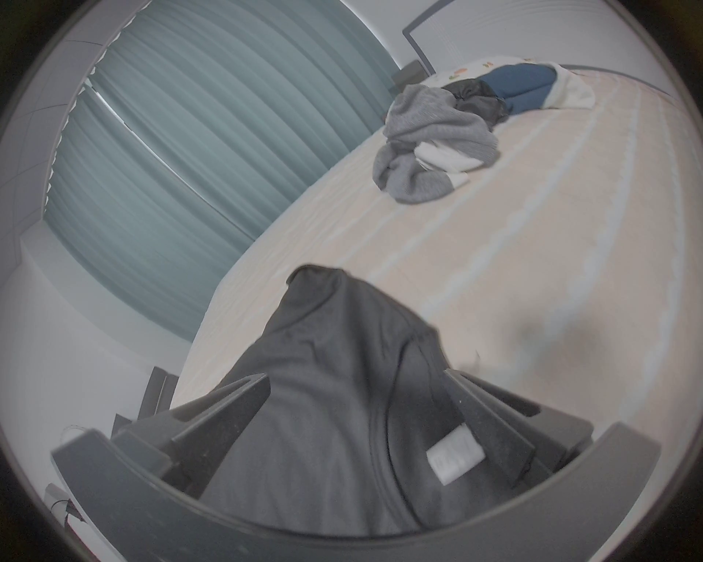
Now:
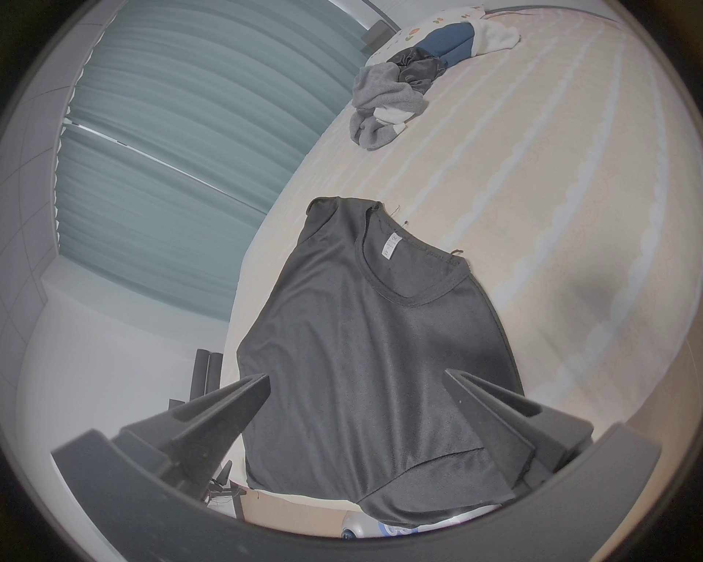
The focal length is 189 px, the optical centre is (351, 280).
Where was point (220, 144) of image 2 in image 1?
[221, 154]
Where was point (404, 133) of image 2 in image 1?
[466, 190]
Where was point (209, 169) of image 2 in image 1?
[204, 178]
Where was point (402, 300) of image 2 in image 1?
out of view
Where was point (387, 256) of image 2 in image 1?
[442, 480]
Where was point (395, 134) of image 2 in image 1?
[451, 188]
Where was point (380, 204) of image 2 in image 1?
[435, 335]
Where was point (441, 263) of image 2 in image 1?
out of view
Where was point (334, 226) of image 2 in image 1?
[328, 333]
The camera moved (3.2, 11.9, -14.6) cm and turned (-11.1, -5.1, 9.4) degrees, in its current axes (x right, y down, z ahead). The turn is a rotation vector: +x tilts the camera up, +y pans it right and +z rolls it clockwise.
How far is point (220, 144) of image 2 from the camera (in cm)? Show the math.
Match in image 1: (221, 154)
Lens distortion: too large to triangulate
Depth by eye ≈ 103.5 cm
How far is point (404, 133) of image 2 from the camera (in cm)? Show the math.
Match in image 1: (466, 190)
Lens distortion: too large to triangulate
Depth by eye ≈ 30.5 cm
